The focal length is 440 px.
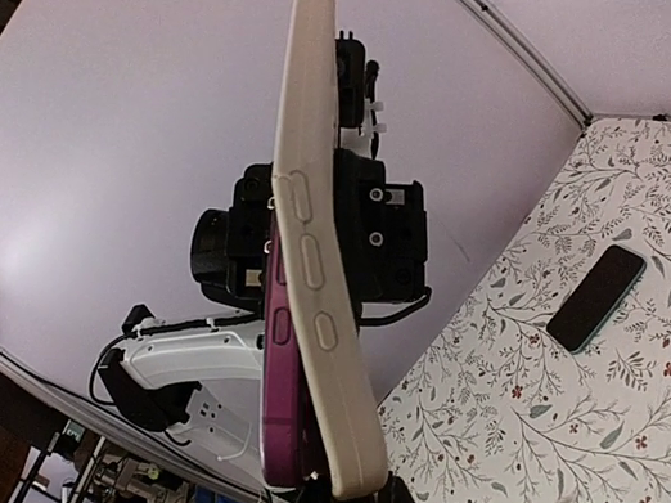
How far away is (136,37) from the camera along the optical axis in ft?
1.94

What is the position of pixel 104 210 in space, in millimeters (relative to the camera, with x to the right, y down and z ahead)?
(-381, -71, 656)

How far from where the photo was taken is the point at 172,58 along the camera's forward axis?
2.009ft

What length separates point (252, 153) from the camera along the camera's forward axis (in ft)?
2.21

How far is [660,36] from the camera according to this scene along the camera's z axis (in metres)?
0.41

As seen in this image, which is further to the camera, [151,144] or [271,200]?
[151,144]

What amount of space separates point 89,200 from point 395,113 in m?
0.53

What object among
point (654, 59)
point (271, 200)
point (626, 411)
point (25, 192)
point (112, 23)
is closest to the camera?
point (271, 200)

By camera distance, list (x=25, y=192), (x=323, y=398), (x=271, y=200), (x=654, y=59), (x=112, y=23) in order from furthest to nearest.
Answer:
(x=25, y=192) → (x=112, y=23) → (x=654, y=59) → (x=271, y=200) → (x=323, y=398)

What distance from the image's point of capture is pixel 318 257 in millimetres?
88

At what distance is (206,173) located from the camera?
67.0 cm

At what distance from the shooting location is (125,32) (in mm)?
586

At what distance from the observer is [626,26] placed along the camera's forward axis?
1.455 ft

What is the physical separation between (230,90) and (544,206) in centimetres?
54.3

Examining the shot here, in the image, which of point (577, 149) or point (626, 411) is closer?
point (626, 411)

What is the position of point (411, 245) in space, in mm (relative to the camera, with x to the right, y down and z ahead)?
(38, -3, 216)

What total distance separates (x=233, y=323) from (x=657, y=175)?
0.56 metres

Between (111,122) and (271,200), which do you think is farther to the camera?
(111,122)

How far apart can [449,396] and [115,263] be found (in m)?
0.58

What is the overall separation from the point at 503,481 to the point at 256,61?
679 millimetres

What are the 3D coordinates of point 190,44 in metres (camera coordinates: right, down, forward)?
(-0.227, -0.325, 0.611)

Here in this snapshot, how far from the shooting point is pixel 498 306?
2.087 feet

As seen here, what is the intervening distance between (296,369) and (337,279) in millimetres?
20
